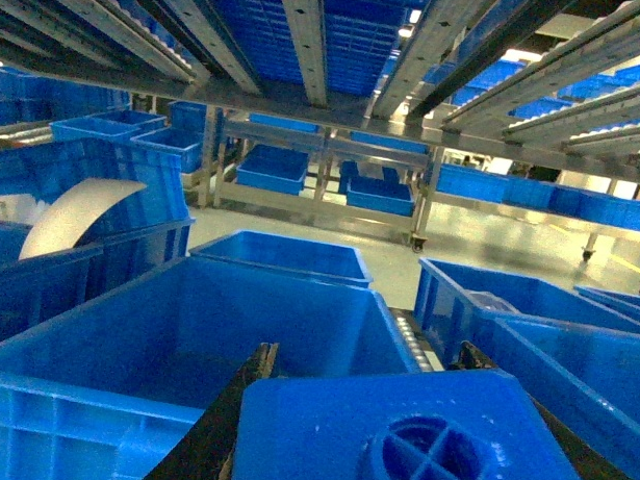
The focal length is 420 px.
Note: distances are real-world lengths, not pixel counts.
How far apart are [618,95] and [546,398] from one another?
0.42 meters

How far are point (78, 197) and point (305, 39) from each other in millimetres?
411

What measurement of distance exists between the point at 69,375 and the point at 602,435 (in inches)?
18.77

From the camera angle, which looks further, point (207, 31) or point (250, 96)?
point (250, 96)

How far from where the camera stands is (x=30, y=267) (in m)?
0.49

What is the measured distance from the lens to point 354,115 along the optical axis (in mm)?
954

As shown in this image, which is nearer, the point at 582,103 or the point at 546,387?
the point at 546,387

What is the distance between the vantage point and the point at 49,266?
0.52m

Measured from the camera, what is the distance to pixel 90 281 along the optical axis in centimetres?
64.5

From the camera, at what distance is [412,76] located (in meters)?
0.59

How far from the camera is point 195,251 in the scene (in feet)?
2.40

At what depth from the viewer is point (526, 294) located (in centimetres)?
107.0

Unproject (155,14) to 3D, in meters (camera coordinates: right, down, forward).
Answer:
(-0.241, -0.332, 0.628)

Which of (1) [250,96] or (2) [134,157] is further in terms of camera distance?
(1) [250,96]

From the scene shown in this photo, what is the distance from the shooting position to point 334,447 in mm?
57

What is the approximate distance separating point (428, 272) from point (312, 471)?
0.97m

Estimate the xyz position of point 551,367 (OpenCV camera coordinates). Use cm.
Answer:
(25.9, 14.3, 45.5)

